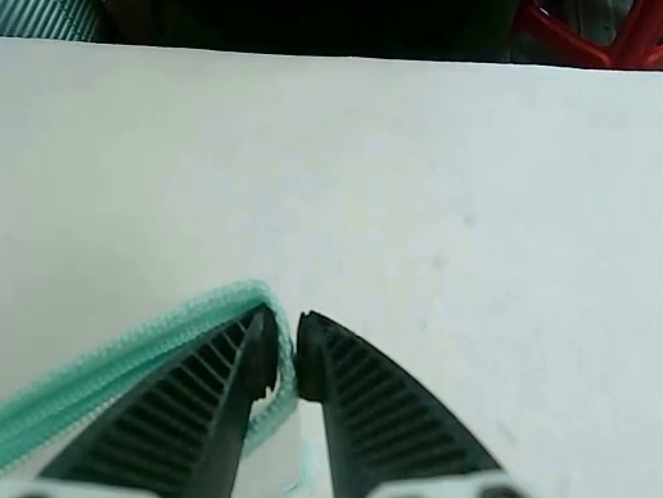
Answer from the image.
How far does the camera sit from point (150, 171) (m)? Answer in JSON.
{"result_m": 0.379}
Let me know the depth of point (230, 405). Report lengths in m. Answer in JSON.
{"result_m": 0.112}
How far does the camera sit from point (362, 332) (m)? Answer in JSON.
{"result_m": 0.335}
Tell me the distance from the camera to point (67, 206). Report lengths in m. Answer in JSON.
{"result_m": 0.370}
Is the distance from the camera to point (242, 346) greater than the distance to point (622, 104)? Answer in JSON.
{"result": false}
